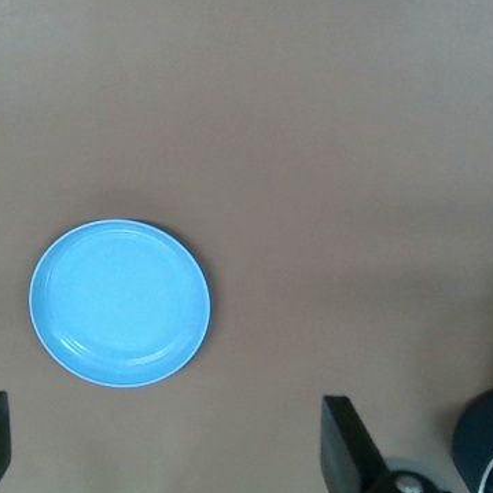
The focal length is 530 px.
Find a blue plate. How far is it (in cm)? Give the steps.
Location: (117, 298)
Edges: (29, 303), (209, 303)
Apparent size = 209 - 29 = 180 px
True size ~ 20.1 cm
Distance from the camera = focal length * true size / apparent size = 530 * 20.1 / 180 = 59.2 cm
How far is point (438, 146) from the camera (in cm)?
55.6
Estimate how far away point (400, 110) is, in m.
0.549
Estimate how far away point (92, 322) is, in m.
0.608
